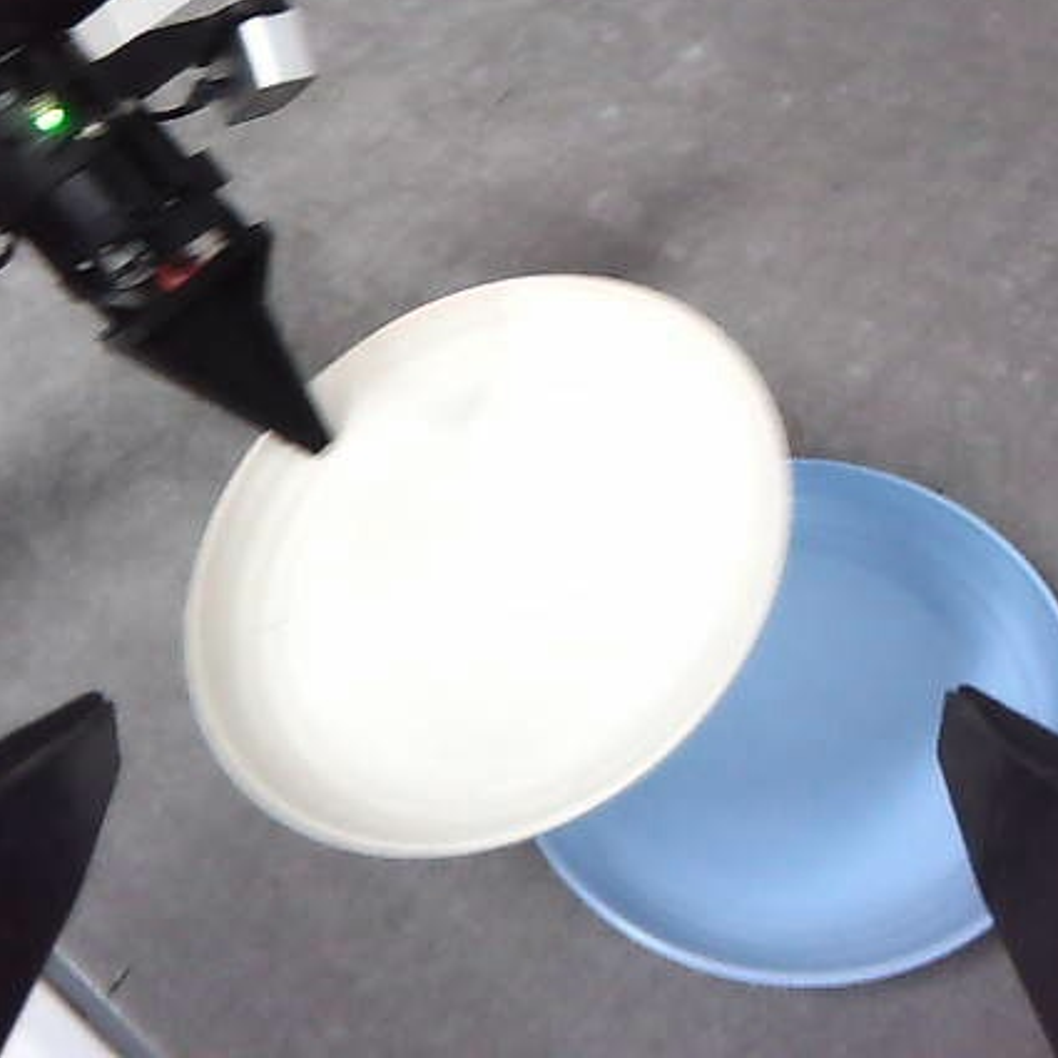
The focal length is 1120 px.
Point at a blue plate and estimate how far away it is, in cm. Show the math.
Pixel: (884, 810)
Endpoints: (704, 972), (999, 537)
Span in pixels = √((999 − 704)² + (972 − 537)²) = 526 px
Physical span ≈ 18.5 cm
Distance from the camera = focal length × physical span ÷ span in pixels = 1120 × 18.5 ÷ 526 = 39.4 cm
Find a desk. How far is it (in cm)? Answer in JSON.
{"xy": [1004, 187], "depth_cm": 55.3}
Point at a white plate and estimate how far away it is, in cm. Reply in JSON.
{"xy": [481, 563], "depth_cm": 35.4}
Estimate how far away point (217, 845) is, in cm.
42.4
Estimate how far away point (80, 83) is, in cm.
31.2
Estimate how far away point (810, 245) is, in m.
0.556
